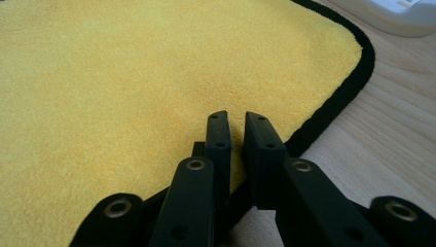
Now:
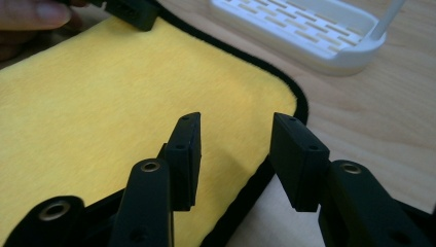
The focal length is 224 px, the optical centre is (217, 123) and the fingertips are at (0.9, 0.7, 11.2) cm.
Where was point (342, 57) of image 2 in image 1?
[414, 12]
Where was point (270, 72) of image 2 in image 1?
[333, 20]
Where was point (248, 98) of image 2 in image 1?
[306, 44]
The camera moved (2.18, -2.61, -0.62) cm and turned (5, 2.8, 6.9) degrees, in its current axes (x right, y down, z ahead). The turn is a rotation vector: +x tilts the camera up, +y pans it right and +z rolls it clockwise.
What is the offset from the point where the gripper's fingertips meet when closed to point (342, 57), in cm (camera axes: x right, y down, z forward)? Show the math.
In image 1: (414, 12)
Lens distortion: small
Without the rotation = (414, 12) rotated by (-5, -2.8, -6.9) degrees = (376, 19)
Parallax in y = 19 - 57 = -38 px
Pixels from centre = 19 - 123 = -104 px
Depth = (focal length · move down - pixels from centre · move ahead) / parallax = (224 · (-2.61) - (-104) · (-0.62)) / (-38) = (-584.64 - 64.48) / (-38) = -649.12 / (-38) = 17.1 cm
Right of the camera = (x - centre x) · depth / focal length = (342 - 217) · 17.1 / 224 = 9.5 cm
Down from the camera = (y - centre y) · depth / focal length = (57 - 123) · 17.1 / 224 = -5.0 cm
From the fingertips = (right, down, depth) - fingertips = (9.5, -5.0, 17.1) - (0.9, 0.7, 11.2) = (8.6, -5.7, 5.9) cm
Between the fingers? no
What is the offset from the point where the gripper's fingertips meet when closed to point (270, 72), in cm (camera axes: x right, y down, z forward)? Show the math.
In image 1: (333, 20)
Lens distortion: small
Without the rotation = (333, 20) rotated by (-5, -2.8, -6.9) degrees = (304, 33)
Parallax in y = 33 - 72 = -39 px
Pixels from centre = 33 - 123 = -90 px
Depth = (focal length · move down - pixels from centre · move ahead) / parallax = (224 · (-2.61) - (-90) · (-0.62)) / (-39) = (-584.64 - 55.8) / (-39) = -640.44 / (-39) = 16.4 cm
Right of the camera = (x - centre x) · depth / focal length = (270 - 217) · 16.4 / 224 = 3.9 cm
Down from the camera = (y - centre y) · depth / focal length = (72 - 123) · 16.4 / 224 = -3.7 cm
From the fingertips = (right, down, depth) - fingertips = (3.9, -3.7, 16.4) - (0.9, 0.7, 11.2) = (3.0, -4.4, 5.2) cm
Between the fingers? no
